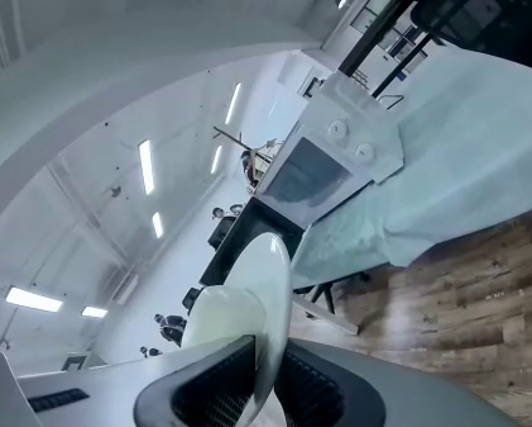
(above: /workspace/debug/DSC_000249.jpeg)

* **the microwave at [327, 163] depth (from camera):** 0.5 m.
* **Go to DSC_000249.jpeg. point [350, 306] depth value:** 1.2 m.
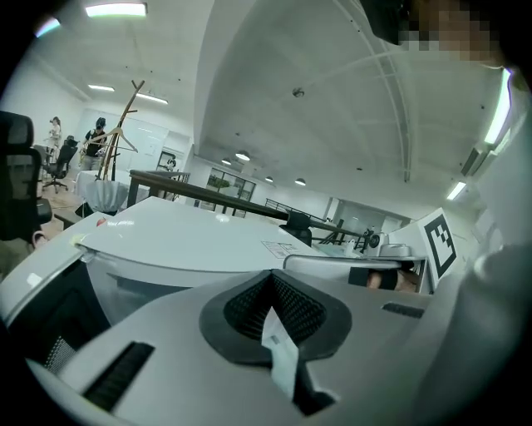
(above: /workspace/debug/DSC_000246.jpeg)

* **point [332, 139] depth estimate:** 2.5 m.
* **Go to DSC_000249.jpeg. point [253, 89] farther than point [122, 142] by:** 2.0 m.
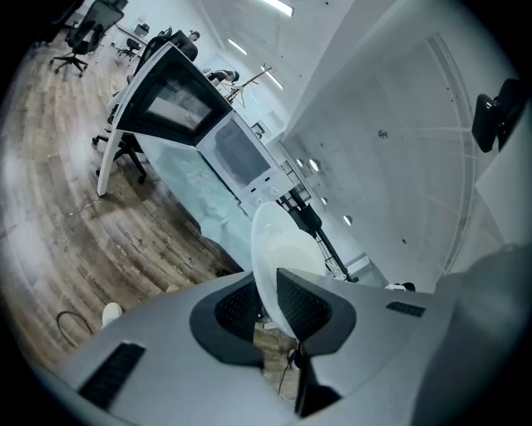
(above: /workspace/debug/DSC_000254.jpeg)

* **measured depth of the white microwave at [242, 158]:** 0.5 m.
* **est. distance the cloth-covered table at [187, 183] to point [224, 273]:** 1.0 m.
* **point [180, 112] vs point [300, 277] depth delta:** 0.2 m.
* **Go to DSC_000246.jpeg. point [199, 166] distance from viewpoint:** 4.8 m.
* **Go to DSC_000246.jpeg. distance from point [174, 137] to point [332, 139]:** 4.7 m.
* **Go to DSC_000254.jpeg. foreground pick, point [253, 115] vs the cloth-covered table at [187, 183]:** The cloth-covered table at [187, 183].
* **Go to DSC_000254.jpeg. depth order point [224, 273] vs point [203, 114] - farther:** Point [224, 273].
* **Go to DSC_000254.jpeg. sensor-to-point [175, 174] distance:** 0.4 m.
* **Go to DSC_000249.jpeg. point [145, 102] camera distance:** 2.8 m.
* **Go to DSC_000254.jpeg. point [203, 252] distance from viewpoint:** 1.1 m.
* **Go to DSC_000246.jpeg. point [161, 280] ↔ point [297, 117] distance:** 3.1 m.
